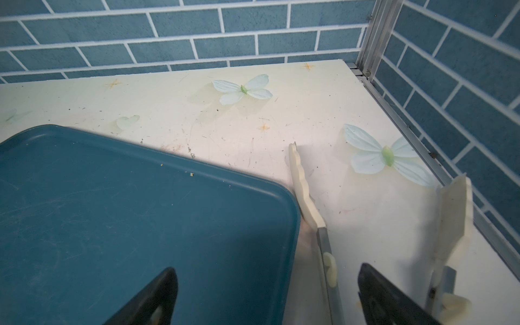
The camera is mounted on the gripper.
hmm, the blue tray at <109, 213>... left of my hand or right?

left

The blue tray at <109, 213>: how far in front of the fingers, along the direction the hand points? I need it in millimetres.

78

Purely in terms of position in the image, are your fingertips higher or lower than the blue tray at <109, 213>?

lower

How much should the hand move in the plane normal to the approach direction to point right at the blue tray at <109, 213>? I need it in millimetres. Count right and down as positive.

(-146, 25)

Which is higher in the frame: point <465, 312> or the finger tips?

the finger tips

